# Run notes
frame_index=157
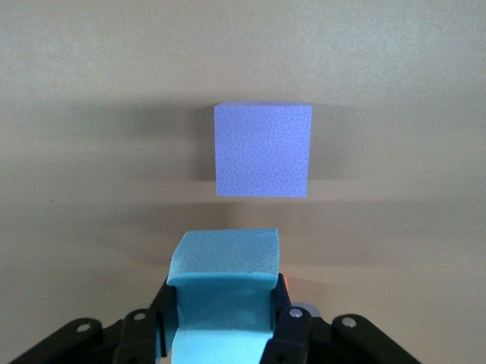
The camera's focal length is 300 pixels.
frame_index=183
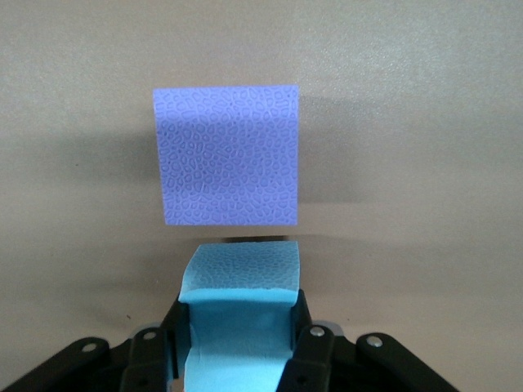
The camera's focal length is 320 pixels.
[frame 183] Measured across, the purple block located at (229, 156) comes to 2.3 inches.
